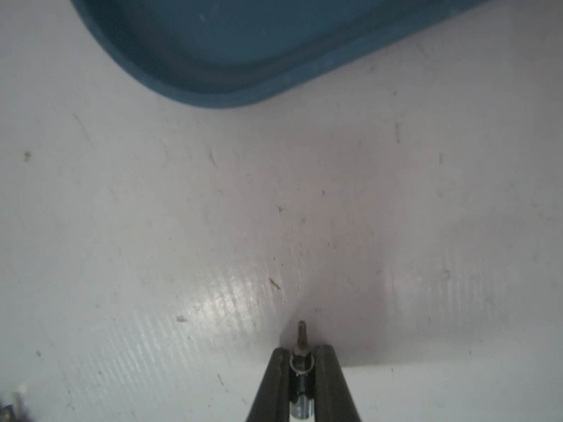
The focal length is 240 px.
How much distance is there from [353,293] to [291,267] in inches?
0.94

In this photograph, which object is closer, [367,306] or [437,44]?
[437,44]

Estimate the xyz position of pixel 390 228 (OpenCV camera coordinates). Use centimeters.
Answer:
(3.5, 0.5, 7.8)

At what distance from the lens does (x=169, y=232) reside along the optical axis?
3.23 inches

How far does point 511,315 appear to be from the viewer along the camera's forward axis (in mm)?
84

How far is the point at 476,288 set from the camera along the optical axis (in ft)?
0.269

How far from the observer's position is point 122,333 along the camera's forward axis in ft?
0.309

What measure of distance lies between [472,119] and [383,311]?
63 millimetres

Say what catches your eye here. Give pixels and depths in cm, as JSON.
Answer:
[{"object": "bench", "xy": [151, 218], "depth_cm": 8.1}]

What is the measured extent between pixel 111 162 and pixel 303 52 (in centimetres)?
6.7

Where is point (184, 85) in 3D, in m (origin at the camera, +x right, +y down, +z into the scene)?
(-0.025, -0.031, 0.062)

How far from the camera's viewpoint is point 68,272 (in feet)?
0.289

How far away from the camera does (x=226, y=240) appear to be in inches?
3.22

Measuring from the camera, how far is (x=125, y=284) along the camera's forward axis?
8.8 centimetres

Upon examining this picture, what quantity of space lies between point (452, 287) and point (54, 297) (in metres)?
0.150

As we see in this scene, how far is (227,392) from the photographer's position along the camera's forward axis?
0.323 feet
